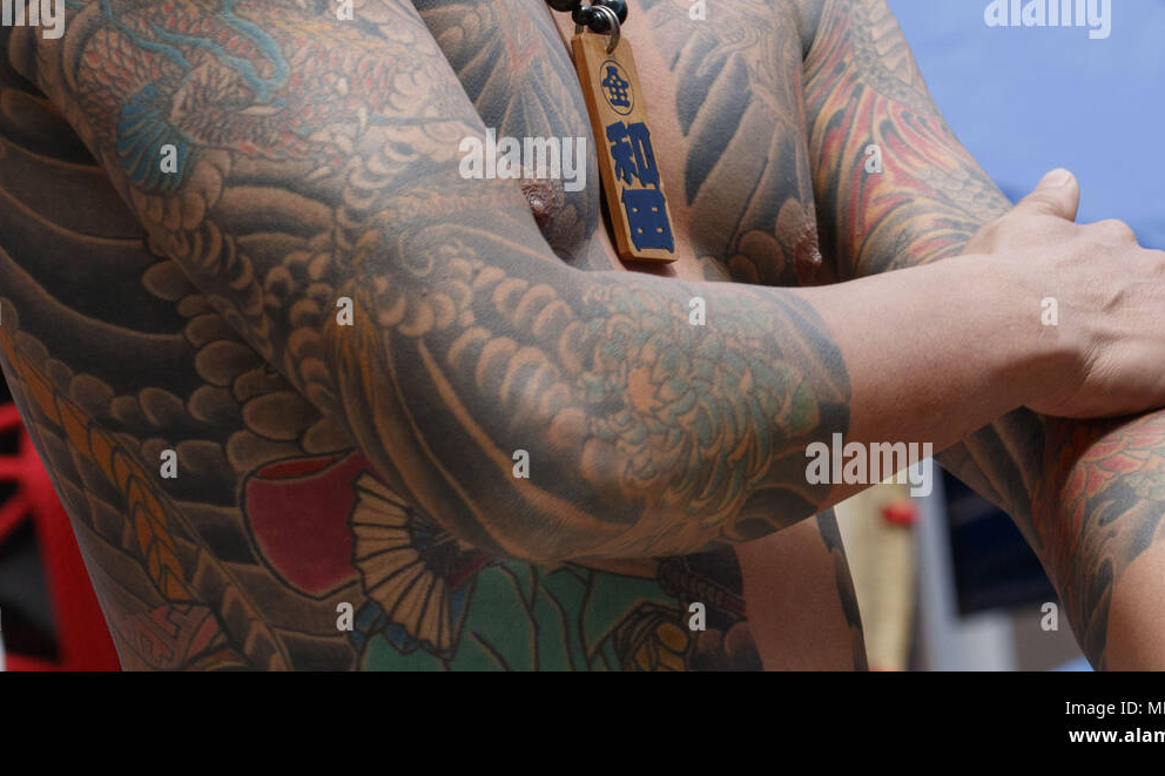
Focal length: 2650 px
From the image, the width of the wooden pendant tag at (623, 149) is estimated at 18 mm.
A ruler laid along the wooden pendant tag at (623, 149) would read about 73 mm.
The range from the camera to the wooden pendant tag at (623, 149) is 829 mm.
